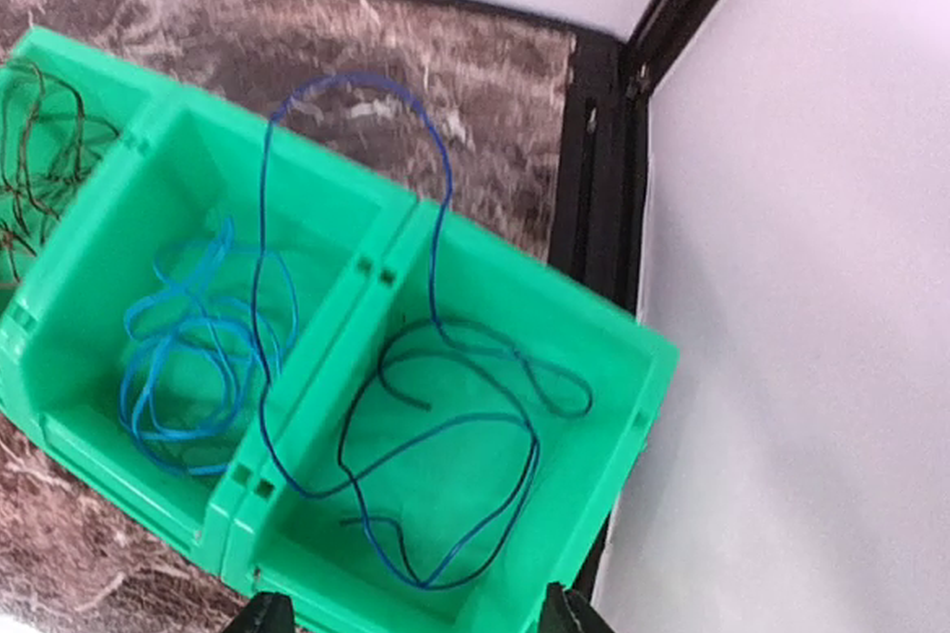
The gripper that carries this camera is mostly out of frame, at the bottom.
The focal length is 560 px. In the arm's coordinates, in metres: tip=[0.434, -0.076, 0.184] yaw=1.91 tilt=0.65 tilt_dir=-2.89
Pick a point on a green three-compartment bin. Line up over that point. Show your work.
Green three-compartment bin: pixel (557, 318)
Going straight down, the gripper lands at: (393, 516)
Gap right in the image ≈ 0.063 m
Gap up in the image ≈ 0.083 m
Image right, in the arm's axes = (cos(yaw), sin(yaw)) = (cos(1.91), sin(1.91)) = (-0.333, 0.943)
Image up, in the arm's axes = (-sin(yaw), cos(yaw)) = (-0.943, -0.333)
Move = gap right · image right + gap up · image up = 0.063 · (-0.333, 0.943) + 0.083 · (-0.943, -0.333) = (-0.099, 0.032) m
New position = tip + move = (0.434, -0.076) + (-0.099, 0.032) = (0.335, -0.044) m
Distance to move = √((-0.099)² + 0.032²) = 0.104 m
Already lined up (within 0.02 m)? 0.104 ≥ 0.02, so no
